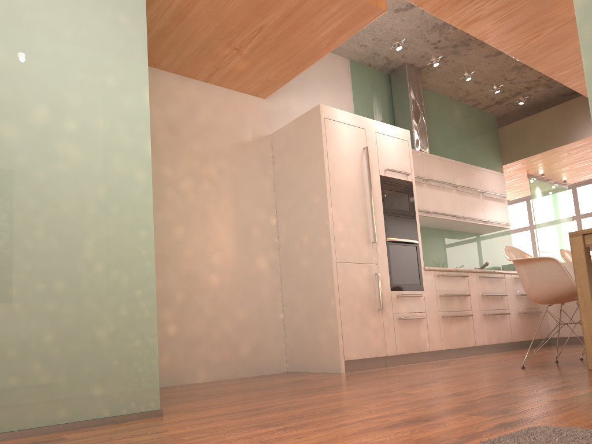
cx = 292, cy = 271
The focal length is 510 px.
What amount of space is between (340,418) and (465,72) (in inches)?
191

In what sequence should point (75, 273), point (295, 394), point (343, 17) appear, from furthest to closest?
point (343, 17)
point (295, 394)
point (75, 273)

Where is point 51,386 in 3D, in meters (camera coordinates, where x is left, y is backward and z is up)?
(0.95, -2.01, -0.45)

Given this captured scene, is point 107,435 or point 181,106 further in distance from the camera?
point 181,106

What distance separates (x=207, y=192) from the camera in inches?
174

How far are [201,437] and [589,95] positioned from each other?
5.44 ft

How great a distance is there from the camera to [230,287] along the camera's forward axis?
14.5ft

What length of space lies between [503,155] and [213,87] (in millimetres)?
4833

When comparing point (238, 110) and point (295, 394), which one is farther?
point (238, 110)

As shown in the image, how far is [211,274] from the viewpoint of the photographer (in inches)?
170

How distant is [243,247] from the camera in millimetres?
4548

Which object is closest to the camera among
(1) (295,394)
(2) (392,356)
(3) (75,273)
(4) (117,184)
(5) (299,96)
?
(3) (75,273)

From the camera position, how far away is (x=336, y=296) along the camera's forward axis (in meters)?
4.17

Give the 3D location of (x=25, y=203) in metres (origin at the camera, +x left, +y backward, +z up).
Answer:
(1.07, -2.04, 0.27)

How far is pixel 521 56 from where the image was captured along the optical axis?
4840 mm

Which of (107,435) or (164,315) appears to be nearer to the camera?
(107,435)

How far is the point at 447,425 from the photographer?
1571 millimetres

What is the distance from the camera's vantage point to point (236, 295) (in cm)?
443

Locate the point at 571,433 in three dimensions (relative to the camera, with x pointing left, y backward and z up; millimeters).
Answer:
(-677, -1238, -394)

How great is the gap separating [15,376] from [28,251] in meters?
0.49

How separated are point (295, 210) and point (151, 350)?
8.49 ft

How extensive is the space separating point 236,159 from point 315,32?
50.7 inches

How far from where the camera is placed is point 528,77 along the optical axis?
21.4ft
